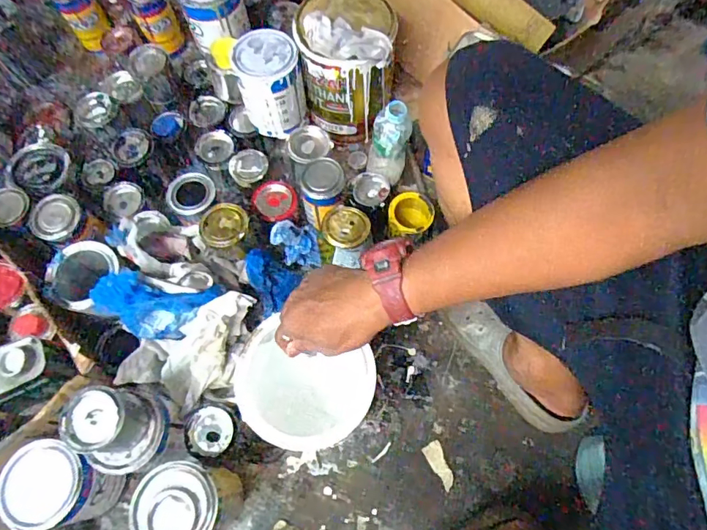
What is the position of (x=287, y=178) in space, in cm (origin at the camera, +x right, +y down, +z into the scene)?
(-12.0, -15.9, 88.8)

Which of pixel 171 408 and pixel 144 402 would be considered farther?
pixel 171 408

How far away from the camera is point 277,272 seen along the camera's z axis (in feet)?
2.527

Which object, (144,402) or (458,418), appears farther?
(458,418)

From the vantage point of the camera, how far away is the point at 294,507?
0.703 metres

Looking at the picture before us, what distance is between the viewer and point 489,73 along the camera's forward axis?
40.7 cm

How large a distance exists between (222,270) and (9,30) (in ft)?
2.081

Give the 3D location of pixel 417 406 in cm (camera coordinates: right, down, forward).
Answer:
(9.9, 21.9, 75.2)

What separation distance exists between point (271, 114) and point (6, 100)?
21.58 inches

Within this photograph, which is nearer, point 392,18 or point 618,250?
point 618,250

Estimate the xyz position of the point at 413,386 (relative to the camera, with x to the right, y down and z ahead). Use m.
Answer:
(0.095, 0.192, 0.764)

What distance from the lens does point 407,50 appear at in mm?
897

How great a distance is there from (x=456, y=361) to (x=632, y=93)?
0.673 m

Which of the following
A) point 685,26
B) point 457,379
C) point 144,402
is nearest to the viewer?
point 144,402

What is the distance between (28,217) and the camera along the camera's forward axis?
73.2 cm

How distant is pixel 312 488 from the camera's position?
712 mm

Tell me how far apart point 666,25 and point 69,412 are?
1.122 metres

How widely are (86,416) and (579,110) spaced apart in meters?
0.594

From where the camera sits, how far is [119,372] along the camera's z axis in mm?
704

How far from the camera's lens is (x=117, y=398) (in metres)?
0.576

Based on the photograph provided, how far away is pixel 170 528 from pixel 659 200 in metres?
0.608

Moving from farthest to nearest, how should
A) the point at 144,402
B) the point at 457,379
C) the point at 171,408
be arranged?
1. the point at 457,379
2. the point at 171,408
3. the point at 144,402

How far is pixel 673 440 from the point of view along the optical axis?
403 millimetres
